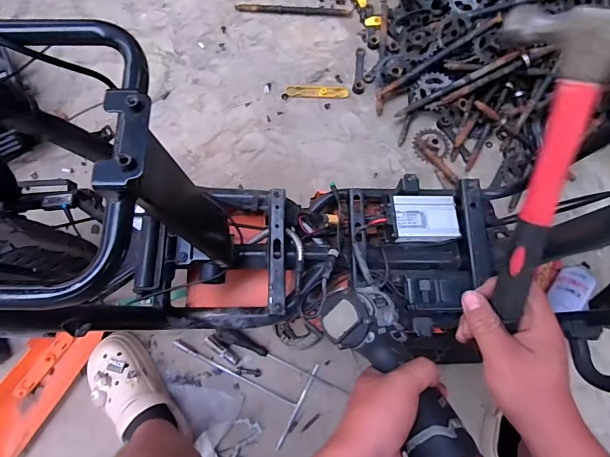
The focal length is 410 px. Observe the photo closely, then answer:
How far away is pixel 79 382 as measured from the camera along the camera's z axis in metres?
0.775

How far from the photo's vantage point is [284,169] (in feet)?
3.054

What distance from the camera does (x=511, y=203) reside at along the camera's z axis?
96.5 cm

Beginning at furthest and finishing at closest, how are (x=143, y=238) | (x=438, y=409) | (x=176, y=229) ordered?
(x=143, y=238), (x=176, y=229), (x=438, y=409)

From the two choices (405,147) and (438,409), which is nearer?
(438,409)

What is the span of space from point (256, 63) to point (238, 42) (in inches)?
3.11

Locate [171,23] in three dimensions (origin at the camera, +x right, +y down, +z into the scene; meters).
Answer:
(-0.349, -0.533, 1.036)

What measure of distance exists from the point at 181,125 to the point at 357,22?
52.0 centimetres

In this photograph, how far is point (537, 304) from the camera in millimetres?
348

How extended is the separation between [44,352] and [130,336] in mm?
161

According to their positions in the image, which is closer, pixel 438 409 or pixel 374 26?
pixel 438 409

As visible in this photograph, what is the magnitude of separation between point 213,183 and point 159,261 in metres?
0.379

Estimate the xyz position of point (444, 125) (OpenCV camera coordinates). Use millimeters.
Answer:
(326, -244, 976)

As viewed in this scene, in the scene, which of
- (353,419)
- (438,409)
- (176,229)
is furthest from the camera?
(176,229)

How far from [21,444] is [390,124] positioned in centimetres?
101.3

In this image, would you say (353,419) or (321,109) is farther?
(321,109)

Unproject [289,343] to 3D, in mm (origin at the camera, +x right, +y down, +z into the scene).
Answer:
(-33, 237, 839)

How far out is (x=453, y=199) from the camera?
0.642m

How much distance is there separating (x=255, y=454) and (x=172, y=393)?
0.666ft

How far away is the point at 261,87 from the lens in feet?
3.186

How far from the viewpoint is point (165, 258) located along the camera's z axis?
1.856 ft

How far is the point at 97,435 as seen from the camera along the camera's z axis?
75.9cm

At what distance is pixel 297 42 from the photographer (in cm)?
102.2
